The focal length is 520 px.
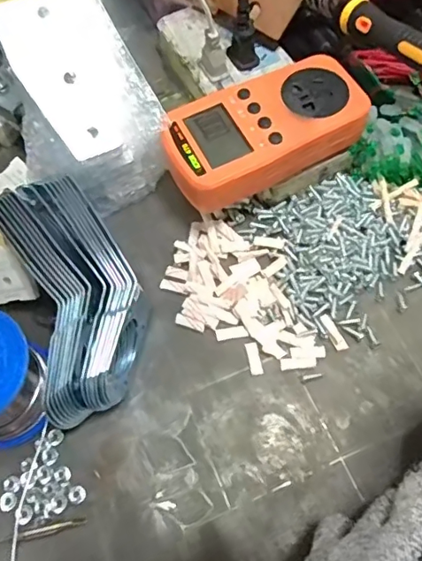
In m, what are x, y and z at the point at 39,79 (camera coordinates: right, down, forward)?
(-0.102, -0.120, 0.297)

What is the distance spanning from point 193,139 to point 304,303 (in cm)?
12.5

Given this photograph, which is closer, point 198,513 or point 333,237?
point 198,513

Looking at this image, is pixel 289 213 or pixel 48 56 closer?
pixel 48 56

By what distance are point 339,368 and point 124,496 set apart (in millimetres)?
143

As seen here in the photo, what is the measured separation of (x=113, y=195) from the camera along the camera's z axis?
361 millimetres

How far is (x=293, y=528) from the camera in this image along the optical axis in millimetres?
286

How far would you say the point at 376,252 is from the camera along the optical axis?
1.134ft

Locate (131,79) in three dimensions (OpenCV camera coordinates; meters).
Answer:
(-0.048, -0.123, 0.305)

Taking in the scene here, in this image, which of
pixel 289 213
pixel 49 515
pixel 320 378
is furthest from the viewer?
pixel 289 213

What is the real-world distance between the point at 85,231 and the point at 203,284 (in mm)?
87

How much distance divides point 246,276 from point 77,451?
0.146 m

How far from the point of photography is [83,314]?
0.284 metres

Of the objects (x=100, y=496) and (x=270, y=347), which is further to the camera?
(x=270, y=347)

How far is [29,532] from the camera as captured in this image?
0.282 m

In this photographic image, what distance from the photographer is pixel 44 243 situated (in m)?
0.291

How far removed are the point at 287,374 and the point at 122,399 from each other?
100 millimetres

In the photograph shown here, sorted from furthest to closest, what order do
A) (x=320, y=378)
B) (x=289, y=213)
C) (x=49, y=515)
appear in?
(x=289, y=213), (x=320, y=378), (x=49, y=515)

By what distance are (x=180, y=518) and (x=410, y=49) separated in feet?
0.993

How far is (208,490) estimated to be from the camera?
11.53 inches

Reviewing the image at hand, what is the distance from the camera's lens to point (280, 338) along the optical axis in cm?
32.5

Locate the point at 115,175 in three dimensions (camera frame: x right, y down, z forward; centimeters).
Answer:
(-6.4, -7.1, 34.2)

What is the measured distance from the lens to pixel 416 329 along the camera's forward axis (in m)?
0.329
